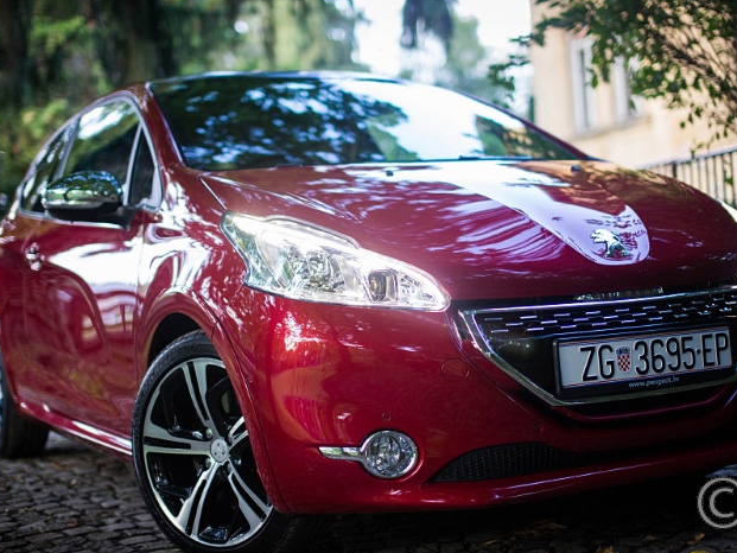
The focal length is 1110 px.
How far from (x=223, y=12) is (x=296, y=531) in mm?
10703

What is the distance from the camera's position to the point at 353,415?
292 cm

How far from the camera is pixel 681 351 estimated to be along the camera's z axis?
3.10 m

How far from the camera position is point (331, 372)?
9.58 feet

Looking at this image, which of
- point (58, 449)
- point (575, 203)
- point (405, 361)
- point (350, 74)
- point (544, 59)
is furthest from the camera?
point (544, 59)

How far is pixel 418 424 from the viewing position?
2914mm

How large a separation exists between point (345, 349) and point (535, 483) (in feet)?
2.07

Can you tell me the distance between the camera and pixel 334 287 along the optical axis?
3.02m

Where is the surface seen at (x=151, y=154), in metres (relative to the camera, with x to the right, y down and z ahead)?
(-0.79, -0.44, 4.05)

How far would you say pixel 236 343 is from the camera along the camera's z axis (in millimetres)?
3110

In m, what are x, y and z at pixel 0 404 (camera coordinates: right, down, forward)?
(-1.83, 0.64, 5.57)

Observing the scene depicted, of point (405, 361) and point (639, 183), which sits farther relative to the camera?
point (639, 183)

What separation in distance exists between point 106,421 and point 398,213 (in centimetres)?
156

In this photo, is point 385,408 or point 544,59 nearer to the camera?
point 385,408

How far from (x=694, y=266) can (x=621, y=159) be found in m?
14.1

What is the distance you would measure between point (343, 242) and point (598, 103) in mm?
15232

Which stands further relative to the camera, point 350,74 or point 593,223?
point 350,74

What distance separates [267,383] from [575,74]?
15.8 metres

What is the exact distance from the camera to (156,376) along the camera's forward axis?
3509mm

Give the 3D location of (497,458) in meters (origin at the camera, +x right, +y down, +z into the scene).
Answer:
(0.35, 0.49, 2.97)

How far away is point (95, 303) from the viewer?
13.5 feet

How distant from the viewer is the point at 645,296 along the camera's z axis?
3.11 meters

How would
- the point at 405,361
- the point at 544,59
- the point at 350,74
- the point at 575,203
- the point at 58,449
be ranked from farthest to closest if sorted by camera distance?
the point at 544,59 > the point at 58,449 > the point at 350,74 > the point at 575,203 > the point at 405,361
